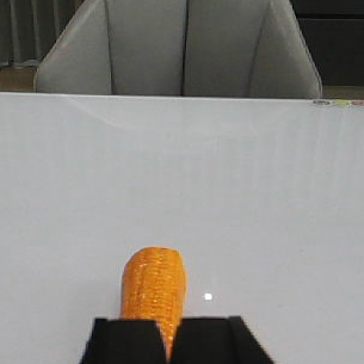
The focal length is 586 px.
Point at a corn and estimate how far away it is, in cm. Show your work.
Pixel: (153, 284)
Endpoints: (121, 296), (183, 305)
Apparent size = sqrt((183 - 121)^2 + (305 - 296)^2) = 63 px
Real size ≈ 3.9 cm
Distance from the camera = focal length * real size / apparent size = 586 * 3.9 / 63 = 36.3 cm
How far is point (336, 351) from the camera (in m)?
0.384
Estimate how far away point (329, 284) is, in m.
0.452
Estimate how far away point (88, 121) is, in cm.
78.6
